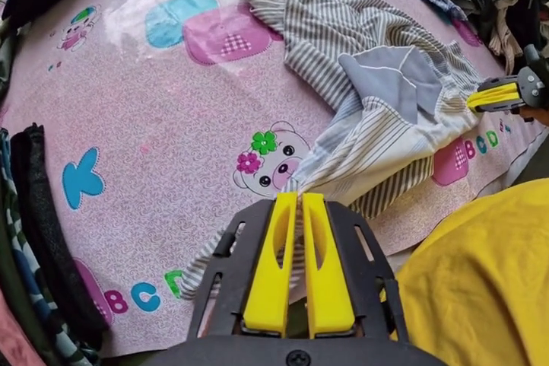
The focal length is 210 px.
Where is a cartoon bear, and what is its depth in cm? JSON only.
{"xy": [274, 155], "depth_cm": 34.1}
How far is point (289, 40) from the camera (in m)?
0.345
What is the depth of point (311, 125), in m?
0.353
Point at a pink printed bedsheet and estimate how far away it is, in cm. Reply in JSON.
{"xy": [148, 84], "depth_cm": 30.3}
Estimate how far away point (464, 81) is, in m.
0.450
